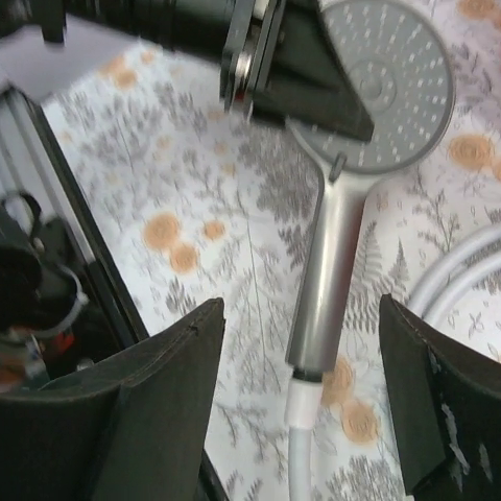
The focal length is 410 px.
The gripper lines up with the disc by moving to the right.
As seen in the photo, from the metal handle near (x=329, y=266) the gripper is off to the left.
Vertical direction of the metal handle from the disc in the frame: down
